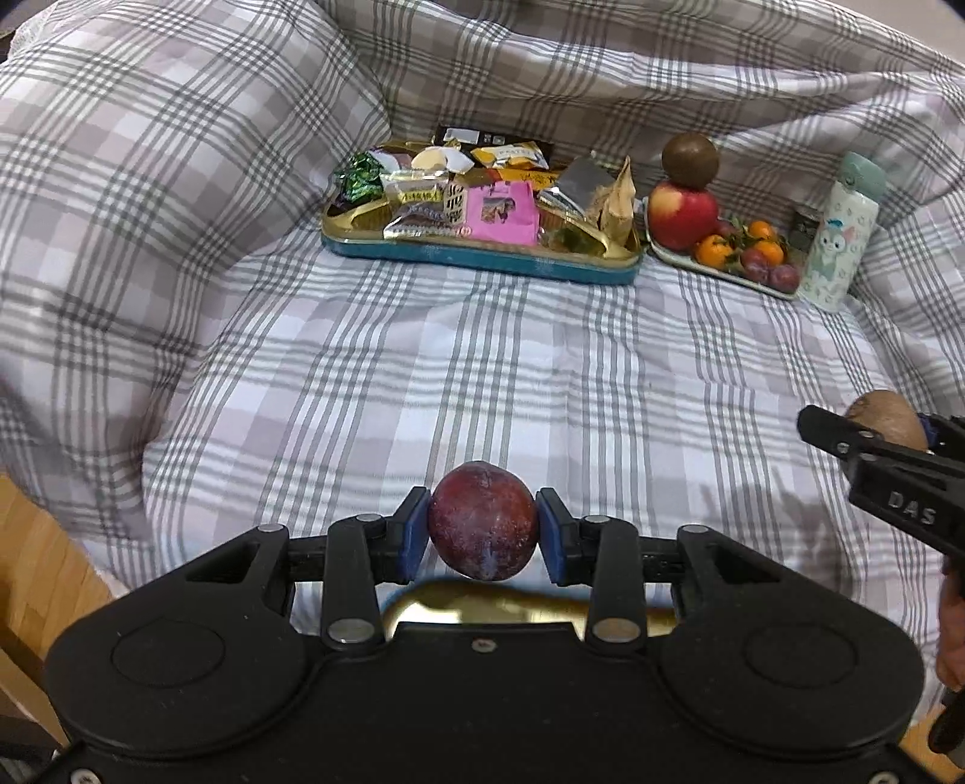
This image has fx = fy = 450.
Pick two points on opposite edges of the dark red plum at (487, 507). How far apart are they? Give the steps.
Real span ≈ 3.6 cm
Opposite edges: (464, 576), (502, 468)
Apparent span = √((502 - 464)² + (576 - 468)²) = 114 px
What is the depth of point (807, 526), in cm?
25.4
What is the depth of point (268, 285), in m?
0.359
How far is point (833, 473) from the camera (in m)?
0.282
